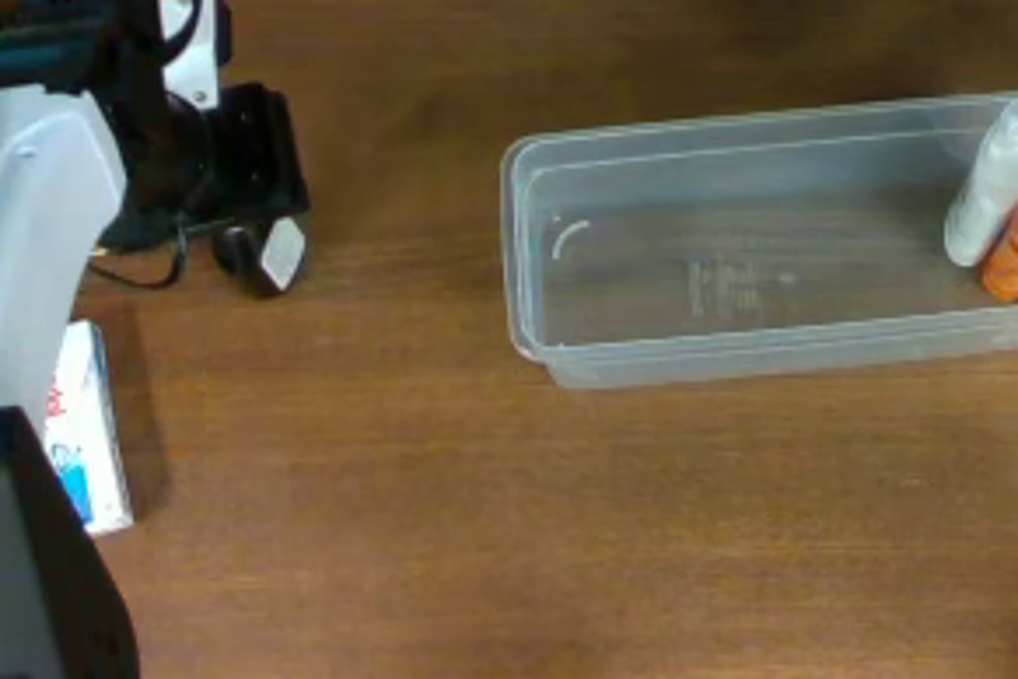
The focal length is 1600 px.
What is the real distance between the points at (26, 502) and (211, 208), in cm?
35.7
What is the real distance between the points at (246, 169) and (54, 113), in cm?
21.1
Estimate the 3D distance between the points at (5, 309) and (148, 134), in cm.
16.5
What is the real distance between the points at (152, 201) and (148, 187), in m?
0.03
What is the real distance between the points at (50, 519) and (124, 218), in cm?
35.4
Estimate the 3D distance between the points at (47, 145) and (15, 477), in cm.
16.6
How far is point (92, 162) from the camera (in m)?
0.60
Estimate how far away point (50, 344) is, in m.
0.54
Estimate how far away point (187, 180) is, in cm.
74.7
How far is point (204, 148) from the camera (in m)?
0.76
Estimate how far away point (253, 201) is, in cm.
79.2
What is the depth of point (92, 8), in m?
0.68
